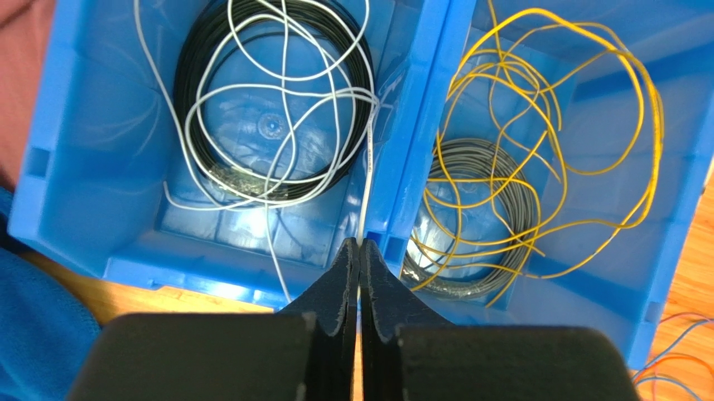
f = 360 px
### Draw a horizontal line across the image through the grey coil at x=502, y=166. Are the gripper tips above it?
No.

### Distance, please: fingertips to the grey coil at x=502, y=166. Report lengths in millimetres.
Around 171 millimetres, I'd say.

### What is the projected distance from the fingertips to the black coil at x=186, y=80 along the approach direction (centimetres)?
13.2 centimetres from the fingertips.

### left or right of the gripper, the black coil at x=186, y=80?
Left, that's it.

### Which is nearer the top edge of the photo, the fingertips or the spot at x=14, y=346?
The fingertips are nearer the top of the photo than the spot at x=14, y=346.

